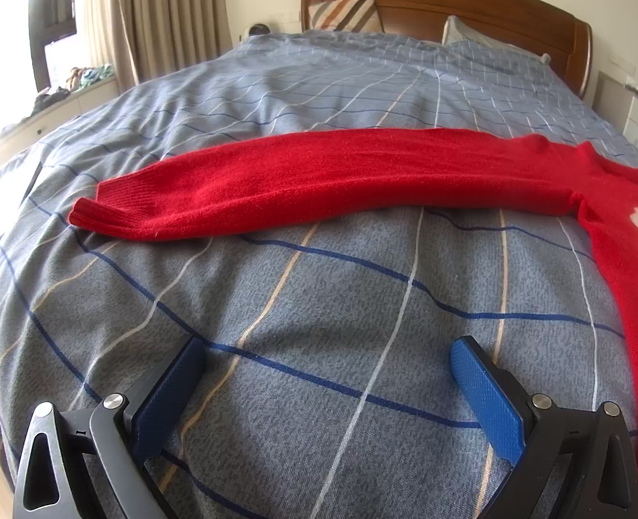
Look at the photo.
<question>Quick one: depth of pixel (211, 35)? Reply in plain English.</question>
<answer>Depth: 160.3 cm.</answer>
<question>Does pixel (177, 141) or pixel (310, 415) sit farther from the camera? Reply in plain English.</question>
<answer>Pixel (177, 141) is more distant.</answer>
<question>What distance separates pixel (186, 337) from the camera? Reply in plain English.</question>
<answer>Approximately 9.2 cm.</answer>
